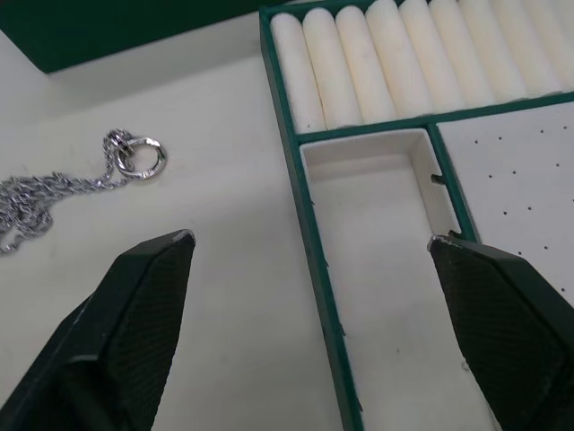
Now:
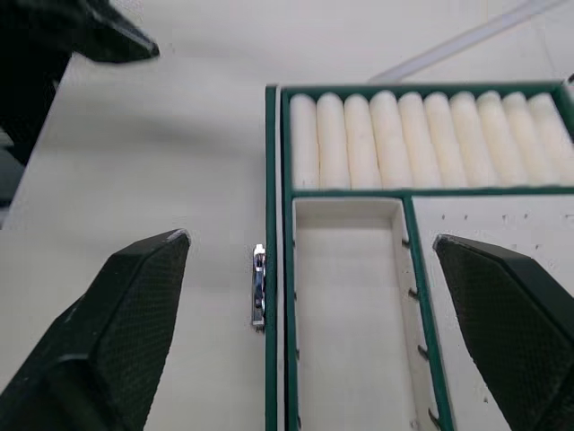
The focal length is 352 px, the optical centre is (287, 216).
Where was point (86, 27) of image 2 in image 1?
out of view
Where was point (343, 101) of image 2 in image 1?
moved
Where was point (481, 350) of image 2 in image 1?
on the gripper
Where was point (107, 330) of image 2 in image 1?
on the gripper
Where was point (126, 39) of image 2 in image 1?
out of view
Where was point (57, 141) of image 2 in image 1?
out of view
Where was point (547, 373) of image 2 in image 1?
on the gripper
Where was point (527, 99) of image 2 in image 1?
out of view
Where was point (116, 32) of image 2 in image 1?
out of view
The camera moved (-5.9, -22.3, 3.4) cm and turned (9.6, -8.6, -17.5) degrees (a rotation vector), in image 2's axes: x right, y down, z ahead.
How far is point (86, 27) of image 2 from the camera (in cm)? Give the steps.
Match in image 1: out of view, so can't triangulate
Depth by eye ≈ 11.4 cm
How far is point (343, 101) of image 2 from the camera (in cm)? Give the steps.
Match in image 1: it moved, so can't triangulate
Depth by eye ≈ 20.1 cm
